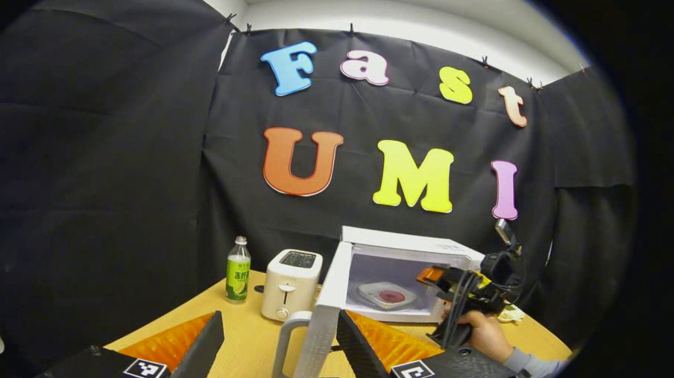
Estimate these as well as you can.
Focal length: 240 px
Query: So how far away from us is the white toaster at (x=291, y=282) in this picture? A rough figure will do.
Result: That's 19in.
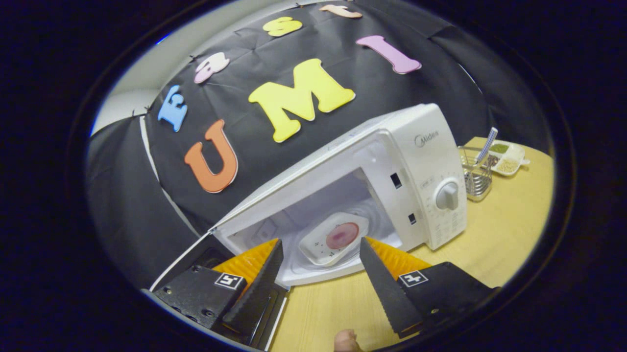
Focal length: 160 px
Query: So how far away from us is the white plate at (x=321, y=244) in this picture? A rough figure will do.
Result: That's 13in.
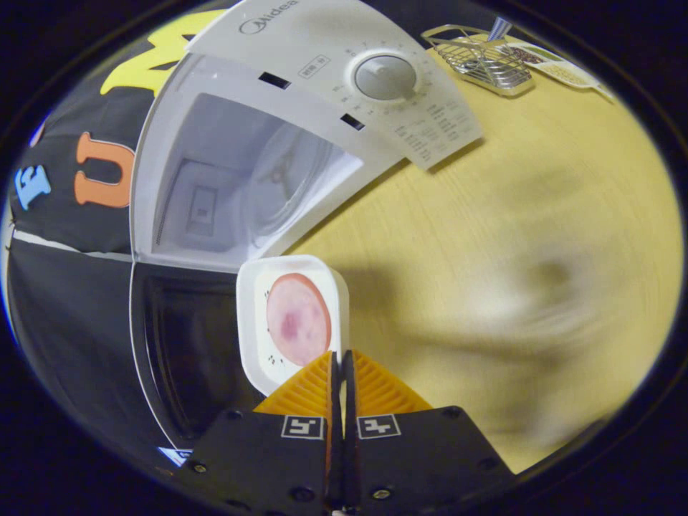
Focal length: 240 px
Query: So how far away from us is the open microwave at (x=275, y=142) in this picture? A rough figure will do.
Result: That's 15in.
